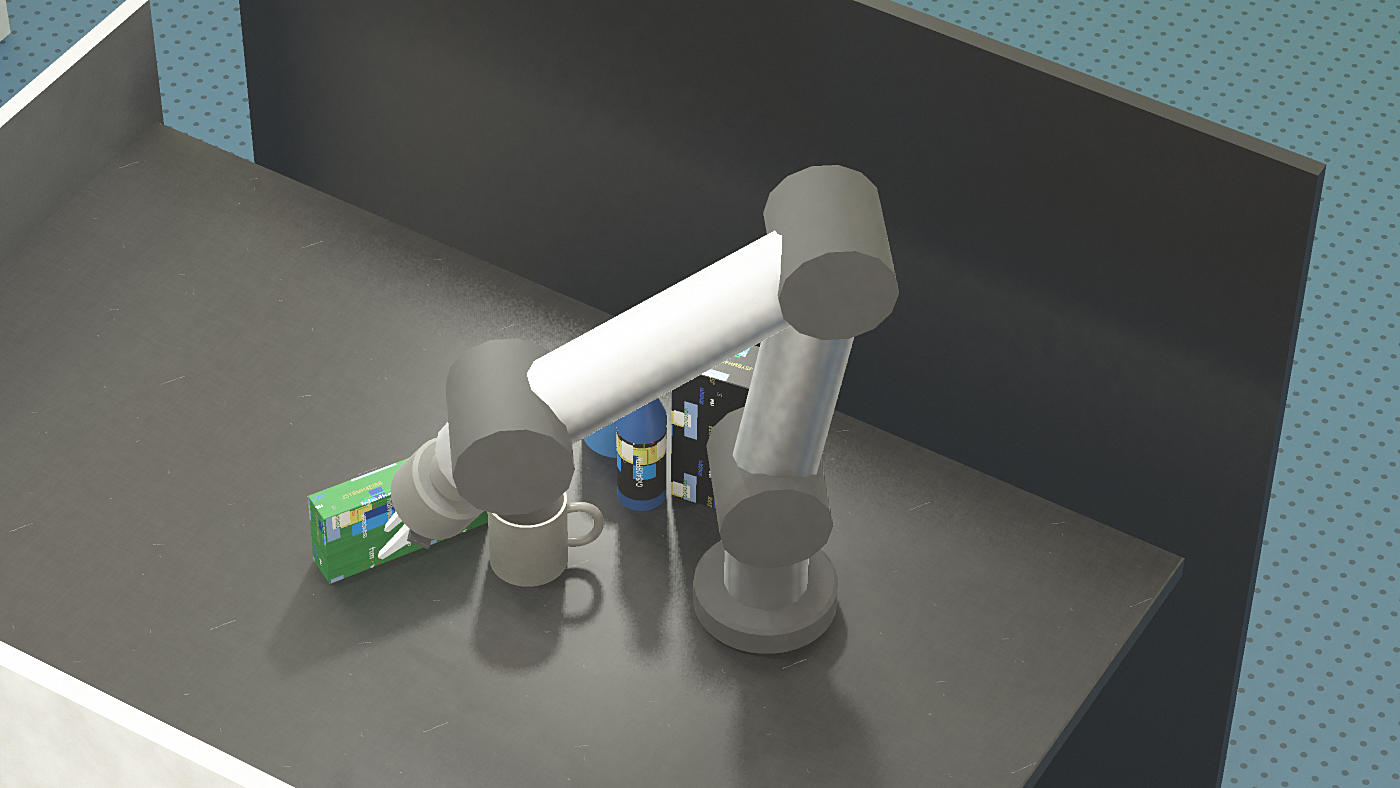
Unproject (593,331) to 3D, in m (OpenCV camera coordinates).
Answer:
(-0.097, -0.057, 3.371)

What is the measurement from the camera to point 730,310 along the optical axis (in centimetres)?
334.9

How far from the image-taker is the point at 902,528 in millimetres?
3793

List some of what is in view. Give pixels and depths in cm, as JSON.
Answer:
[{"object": "bottle", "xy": [642, 457], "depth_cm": 375.3}]

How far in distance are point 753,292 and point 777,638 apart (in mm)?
448

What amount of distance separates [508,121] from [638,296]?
255mm

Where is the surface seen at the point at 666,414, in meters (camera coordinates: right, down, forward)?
(-0.034, 0.021, 3.747)

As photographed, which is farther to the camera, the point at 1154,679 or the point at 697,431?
the point at 1154,679

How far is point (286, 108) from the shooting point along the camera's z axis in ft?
14.491

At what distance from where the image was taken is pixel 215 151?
420.7 centimetres

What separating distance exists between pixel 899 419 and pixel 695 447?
1.537ft

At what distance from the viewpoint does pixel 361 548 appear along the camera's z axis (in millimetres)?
3718

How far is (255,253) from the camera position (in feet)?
13.399

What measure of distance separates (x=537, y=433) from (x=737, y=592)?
0.433 metres

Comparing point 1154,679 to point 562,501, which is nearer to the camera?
point 562,501

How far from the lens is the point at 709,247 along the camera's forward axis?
416.3 centimetres

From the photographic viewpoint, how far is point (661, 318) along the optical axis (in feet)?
10.990
